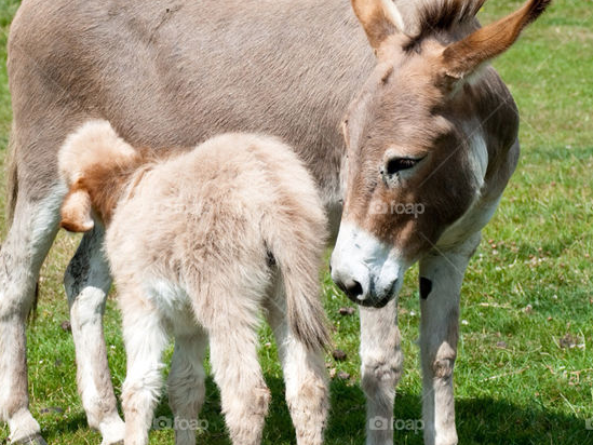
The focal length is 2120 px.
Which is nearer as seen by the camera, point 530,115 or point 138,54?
point 138,54

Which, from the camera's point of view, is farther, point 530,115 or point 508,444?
point 530,115

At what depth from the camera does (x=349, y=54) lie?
10392 mm

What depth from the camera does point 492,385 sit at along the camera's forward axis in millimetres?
12360

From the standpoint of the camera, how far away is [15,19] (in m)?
12.5

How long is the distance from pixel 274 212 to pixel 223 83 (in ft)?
7.69

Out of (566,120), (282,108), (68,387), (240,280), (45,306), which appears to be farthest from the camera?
(566,120)

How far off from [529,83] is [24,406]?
66.9 ft

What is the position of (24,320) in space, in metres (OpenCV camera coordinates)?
(-1.51, 0.54, 11.80)

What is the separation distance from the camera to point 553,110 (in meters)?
27.9

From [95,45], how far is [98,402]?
1925mm

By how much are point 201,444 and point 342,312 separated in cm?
326

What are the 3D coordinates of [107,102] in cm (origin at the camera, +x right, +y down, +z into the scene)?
(-102, -65, 1146)

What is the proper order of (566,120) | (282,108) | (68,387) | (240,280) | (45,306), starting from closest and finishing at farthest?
(240,280), (282,108), (68,387), (45,306), (566,120)

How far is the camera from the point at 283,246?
338 inches

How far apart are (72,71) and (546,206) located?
7437 mm

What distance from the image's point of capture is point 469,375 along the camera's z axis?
1254cm

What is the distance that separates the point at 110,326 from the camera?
14743mm

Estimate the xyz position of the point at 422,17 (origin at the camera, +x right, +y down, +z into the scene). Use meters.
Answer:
(0.56, -0.91, 9.44)

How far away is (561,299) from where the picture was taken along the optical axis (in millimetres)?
14689

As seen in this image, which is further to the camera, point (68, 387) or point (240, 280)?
point (68, 387)

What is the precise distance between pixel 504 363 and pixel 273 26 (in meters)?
3.04

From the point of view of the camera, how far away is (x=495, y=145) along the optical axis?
32.5 feet
